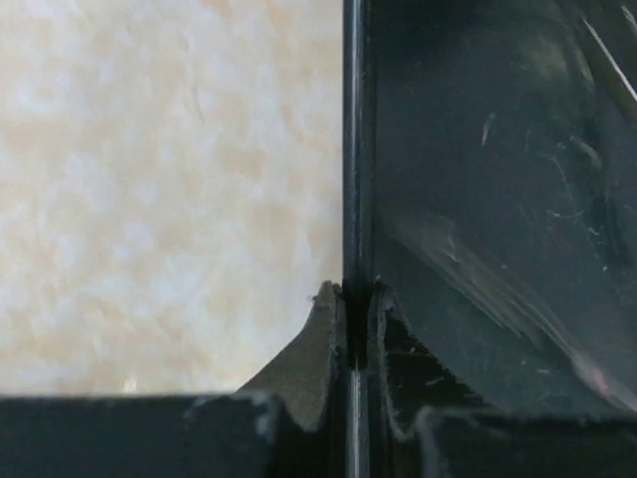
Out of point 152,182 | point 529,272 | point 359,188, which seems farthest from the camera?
point 152,182

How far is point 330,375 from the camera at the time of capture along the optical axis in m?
0.087

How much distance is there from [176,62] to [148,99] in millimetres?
26

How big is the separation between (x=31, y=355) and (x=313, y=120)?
204 mm

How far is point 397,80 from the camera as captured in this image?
165 mm

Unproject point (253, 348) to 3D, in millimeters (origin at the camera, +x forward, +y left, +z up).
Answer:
(312, 34, -59)

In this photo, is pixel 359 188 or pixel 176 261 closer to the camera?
pixel 359 188

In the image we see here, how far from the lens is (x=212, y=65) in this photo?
306 millimetres

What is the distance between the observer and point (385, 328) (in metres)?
0.108

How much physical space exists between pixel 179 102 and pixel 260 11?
66 mm

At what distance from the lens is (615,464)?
0.101 ft

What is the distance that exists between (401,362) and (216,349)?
0.777 feet

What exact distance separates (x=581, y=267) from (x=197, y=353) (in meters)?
0.210

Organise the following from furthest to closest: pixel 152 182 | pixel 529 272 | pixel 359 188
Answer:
pixel 152 182 → pixel 529 272 → pixel 359 188

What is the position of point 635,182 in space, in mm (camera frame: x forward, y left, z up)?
(183, -108, 19)

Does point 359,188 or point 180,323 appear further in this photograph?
point 180,323

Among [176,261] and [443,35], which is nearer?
[443,35]

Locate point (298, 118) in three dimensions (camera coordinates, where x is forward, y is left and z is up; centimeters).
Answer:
(30.2, 1.0, 6.5)

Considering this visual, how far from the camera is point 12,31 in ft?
1.044

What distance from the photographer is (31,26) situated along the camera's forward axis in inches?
12.47

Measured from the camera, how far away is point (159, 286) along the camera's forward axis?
0.316 metres

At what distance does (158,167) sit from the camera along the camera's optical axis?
0.312m

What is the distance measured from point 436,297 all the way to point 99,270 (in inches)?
8.44
